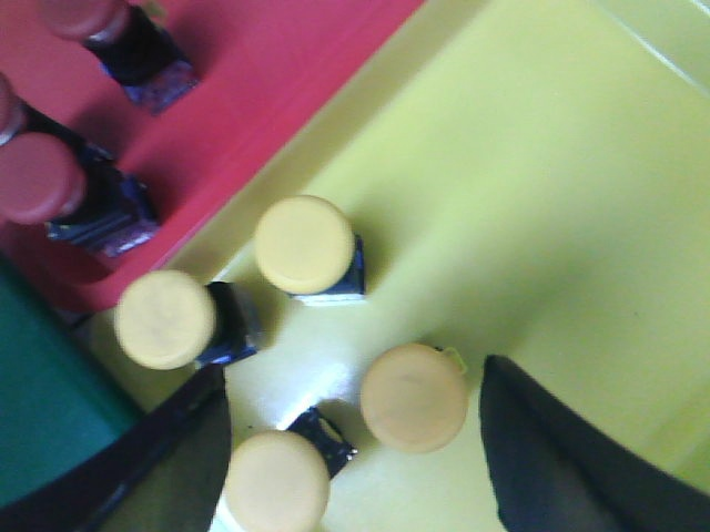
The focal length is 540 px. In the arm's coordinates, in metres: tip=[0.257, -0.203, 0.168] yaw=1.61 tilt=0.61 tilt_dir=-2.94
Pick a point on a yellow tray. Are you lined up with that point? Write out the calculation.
Yellow tray: pixel (555, 200)
Where the gripper would land, going straight down: (388, 398)
Gap right in the image ≈ 0.080 m
Gap up in the image ≈ 0.093 m
Image right, in the arm's axes = (cos(yaw), sin(yaw)) = (cos(1.61), sin(1.61)) = (-0.039, 0.999)
Image up, in the arm's axes = (-sin(yaw), cos(yaw)) = (-0.999, -0.039)
Move = gap right · image right + gap up · image up = 0.080 · (-0.039, 0.999) + 0.093 · (-0.999, -0.039) = (-0.096, 0.076) m
Target = tip + move = (0.257, -0.203) + (-0.096, 0.076) = (0.161, -0.127) m
Length of the move = √((-0.096)² + 0.076²) = 0.122 m
Lined up (within 0.02 m)? 0.122 ≥ 0.02, so no
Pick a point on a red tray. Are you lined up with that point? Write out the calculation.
Red tray: pixel (279, 67)
Where the gripper would land, going straight down: (388, 398)
Gap right in the image ≈ -0.058 m
Gap up in the image ≈ 0.176 m
Image right, in the arm's axes = (cos(yaw), sin(yaw)) = (cos(1.61), sin(1.61)) = (-0.039, 0.999)
Image up, in the arm's axes = (-sin(yaw), cos(yaw)) = (-0.999, -0.039)
Move = gap right · image right + gap up · image up = -0.058 · (-0.039, 0.999) + 0.176 · (-0.999, -0.039) = (-0.174, -0.065) m
Target = tip + move = (0.257, -0.203) + (-0.174, -0.065) = (0.083, -0.268) m
Length of the move = √((-0.174)² + (-0.065)²) = 0.186 m
Lined up (within 0.02 m)? 0.186 ≥ 0.02, so no
